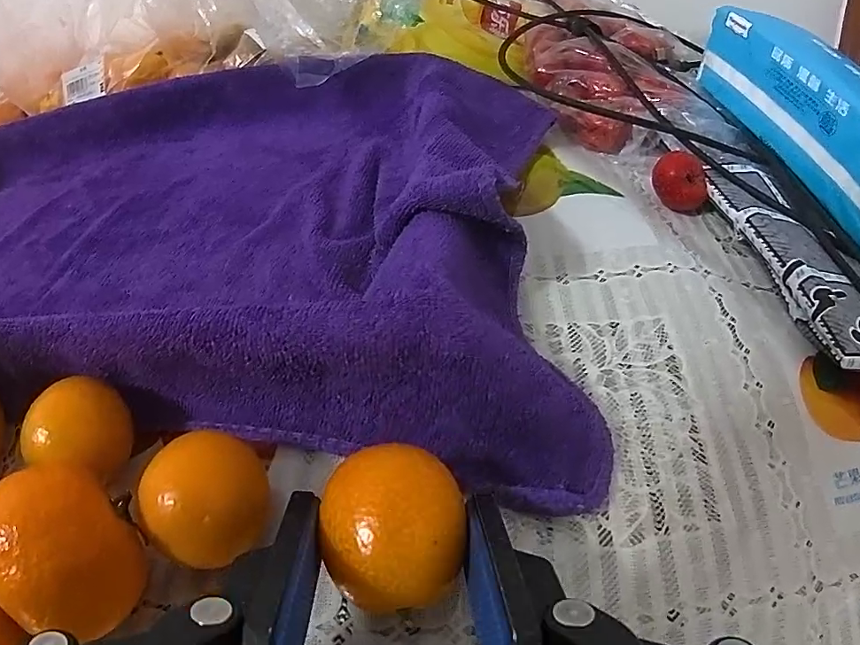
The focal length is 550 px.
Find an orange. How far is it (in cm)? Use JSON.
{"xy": [392, 524], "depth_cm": 10.2}
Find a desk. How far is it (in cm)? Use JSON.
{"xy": [781, 476], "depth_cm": 12.7}
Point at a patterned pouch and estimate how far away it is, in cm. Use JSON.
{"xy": [851, 310], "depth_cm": 14.2}
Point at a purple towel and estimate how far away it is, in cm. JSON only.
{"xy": [221, 266], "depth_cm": 19.7}
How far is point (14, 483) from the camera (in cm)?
10.2
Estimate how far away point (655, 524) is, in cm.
12.5
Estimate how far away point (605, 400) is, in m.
0.15
